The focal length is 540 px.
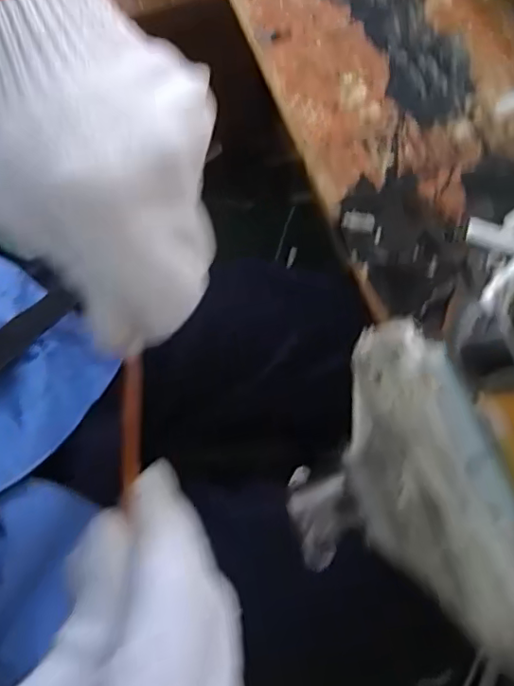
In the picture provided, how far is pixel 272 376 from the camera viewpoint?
486mm

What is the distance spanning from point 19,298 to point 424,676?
3.419 ft

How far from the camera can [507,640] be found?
0.224 meters

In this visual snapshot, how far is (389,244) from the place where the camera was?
351 millimetres

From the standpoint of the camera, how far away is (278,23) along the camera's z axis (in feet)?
1.157

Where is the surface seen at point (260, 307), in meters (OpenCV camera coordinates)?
(0.004, -0.045, 0.502)

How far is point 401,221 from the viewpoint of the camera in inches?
13.86

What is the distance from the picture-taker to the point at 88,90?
16.9 centimetres

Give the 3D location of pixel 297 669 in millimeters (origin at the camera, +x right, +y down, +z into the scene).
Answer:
(76, 524, 1287)

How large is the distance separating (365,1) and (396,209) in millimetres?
168

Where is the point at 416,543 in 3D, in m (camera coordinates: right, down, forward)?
(0.057, 0.059, 0.232)

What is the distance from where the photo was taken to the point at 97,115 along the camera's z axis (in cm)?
16.7

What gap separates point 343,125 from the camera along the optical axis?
35.3 cm

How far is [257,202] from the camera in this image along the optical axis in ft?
3.570
